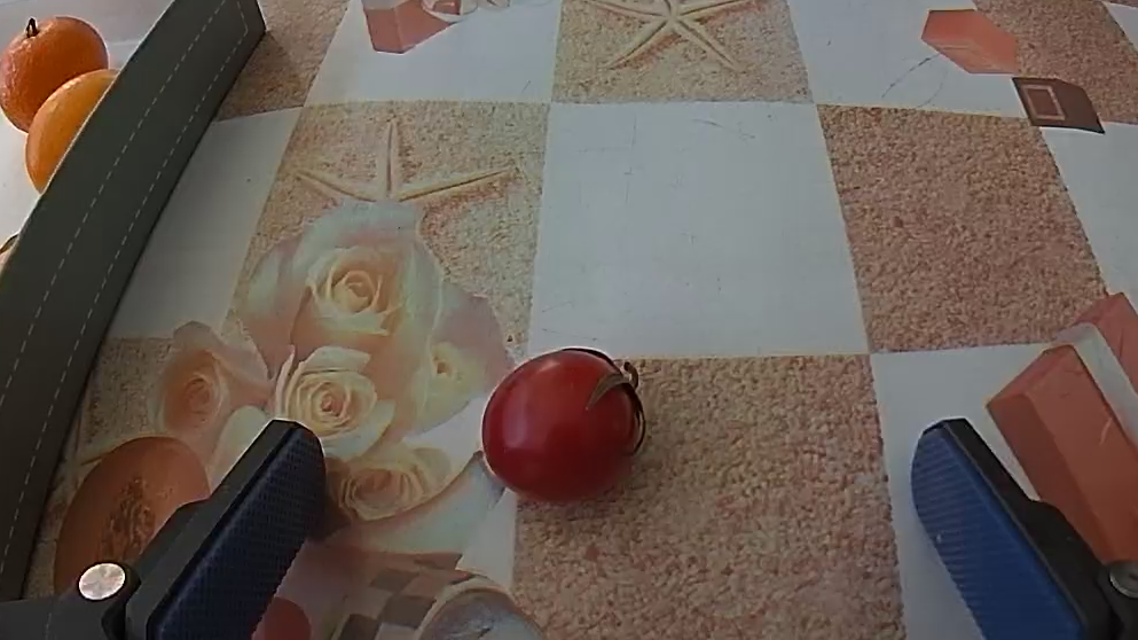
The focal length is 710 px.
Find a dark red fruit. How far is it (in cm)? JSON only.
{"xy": [560, 428], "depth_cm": 9.8}
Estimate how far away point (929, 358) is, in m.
0.123
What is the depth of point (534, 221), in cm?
14.3
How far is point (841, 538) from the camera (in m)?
0.103
